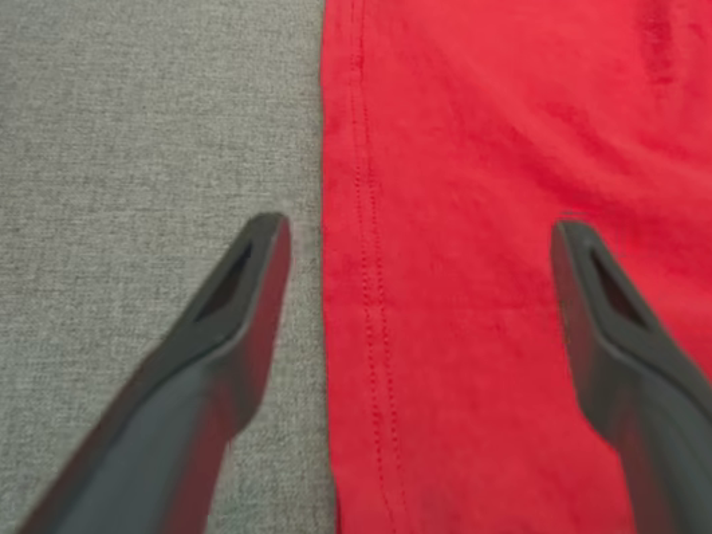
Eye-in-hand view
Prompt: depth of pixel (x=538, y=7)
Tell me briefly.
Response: The distance between the lens and pixel (x=538, y=7) is 24.7cm.

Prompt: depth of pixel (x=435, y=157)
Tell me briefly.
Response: The distance between the lens and pixel (x=435, y=157) is 20.1cm.

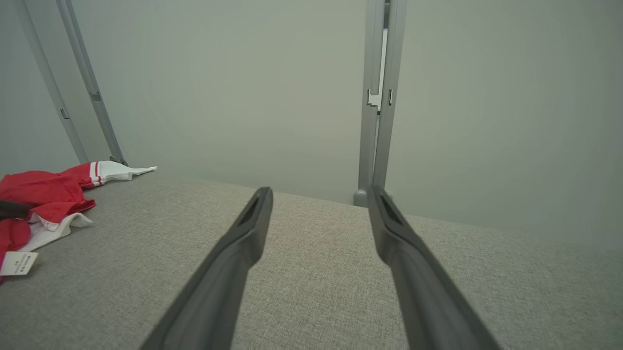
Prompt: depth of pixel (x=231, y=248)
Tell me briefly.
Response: The distance between the lens and pixel (x=231, y=248) is 7.6cm.

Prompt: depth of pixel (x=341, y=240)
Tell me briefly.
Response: The distance between the lens and pixel (x=341, y=240) is 26.8cm.

